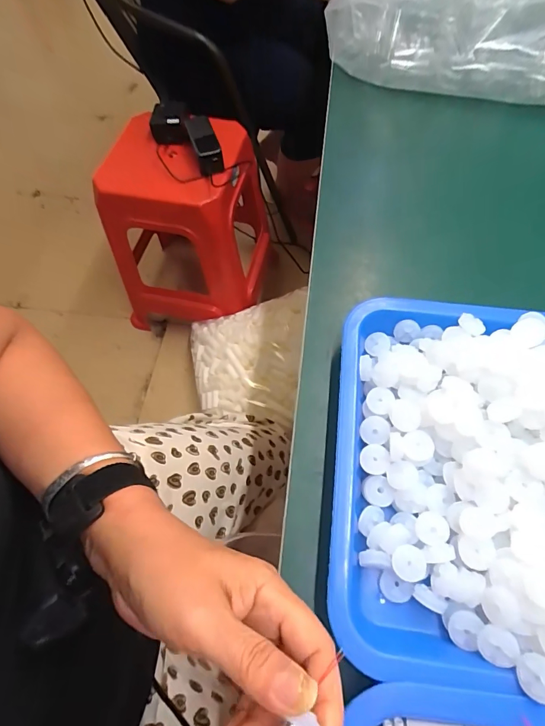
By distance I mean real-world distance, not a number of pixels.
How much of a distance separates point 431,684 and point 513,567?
0.081m

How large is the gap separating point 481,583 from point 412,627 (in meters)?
0.053

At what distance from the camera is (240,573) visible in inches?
8.07

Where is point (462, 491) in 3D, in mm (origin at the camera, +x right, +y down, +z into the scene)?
(127, 86, 268)

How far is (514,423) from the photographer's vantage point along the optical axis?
0.907 feet

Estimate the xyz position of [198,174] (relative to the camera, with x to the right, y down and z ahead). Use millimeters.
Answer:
(-168, -428, 912)

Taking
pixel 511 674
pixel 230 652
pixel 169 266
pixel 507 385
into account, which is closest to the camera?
pixel 230 652

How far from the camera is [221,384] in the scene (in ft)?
3.168

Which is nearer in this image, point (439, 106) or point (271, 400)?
point (439, 106)

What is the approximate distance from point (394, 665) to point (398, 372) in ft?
0.602

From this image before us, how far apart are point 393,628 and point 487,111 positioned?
59.1 centimetres

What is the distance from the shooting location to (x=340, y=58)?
0.587m

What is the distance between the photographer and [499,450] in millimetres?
270

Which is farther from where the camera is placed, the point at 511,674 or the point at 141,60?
the point at 141,60

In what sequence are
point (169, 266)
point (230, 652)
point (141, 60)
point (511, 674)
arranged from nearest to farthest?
point (230, 652) < point (511, 674) < point (141, 60) < point (169, 266)

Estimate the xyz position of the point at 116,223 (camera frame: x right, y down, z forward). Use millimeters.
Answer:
(-362, -325, 933)

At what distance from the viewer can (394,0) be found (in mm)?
493

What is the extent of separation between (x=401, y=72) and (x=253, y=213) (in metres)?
0.840

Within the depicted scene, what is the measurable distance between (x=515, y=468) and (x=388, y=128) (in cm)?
46.7

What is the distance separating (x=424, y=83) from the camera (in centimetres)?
53.9

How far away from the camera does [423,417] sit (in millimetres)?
286

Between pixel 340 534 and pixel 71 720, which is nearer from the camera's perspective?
pixel 340 534

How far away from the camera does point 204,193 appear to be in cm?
85.7
